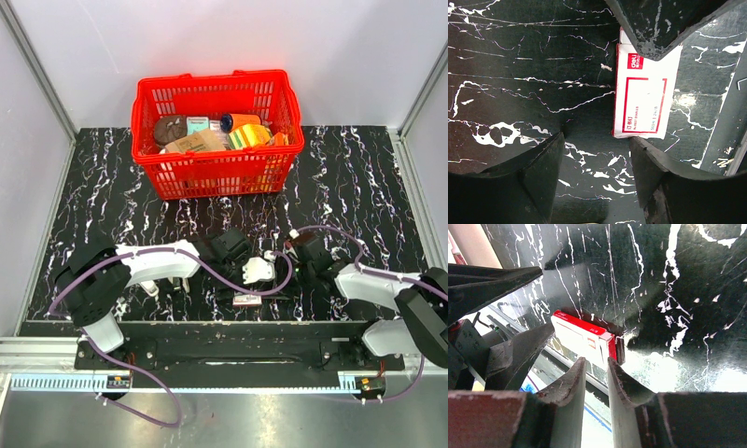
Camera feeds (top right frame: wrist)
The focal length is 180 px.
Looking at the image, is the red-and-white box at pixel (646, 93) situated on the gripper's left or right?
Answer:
right
